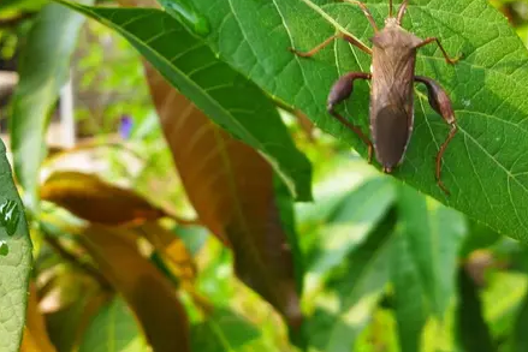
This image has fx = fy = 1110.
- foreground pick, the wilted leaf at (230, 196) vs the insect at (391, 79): insect
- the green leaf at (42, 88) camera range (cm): 28
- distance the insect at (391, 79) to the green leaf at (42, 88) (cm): 11
